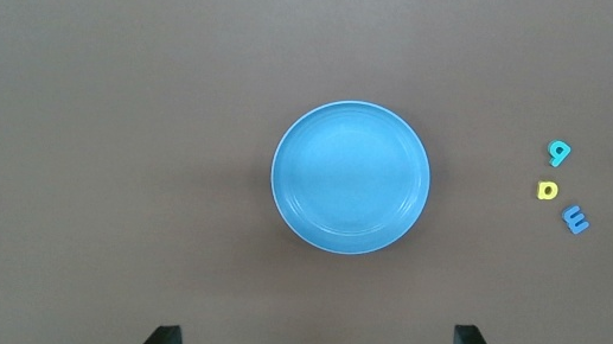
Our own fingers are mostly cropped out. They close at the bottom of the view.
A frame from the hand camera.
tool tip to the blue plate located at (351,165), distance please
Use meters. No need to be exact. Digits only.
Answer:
0.43
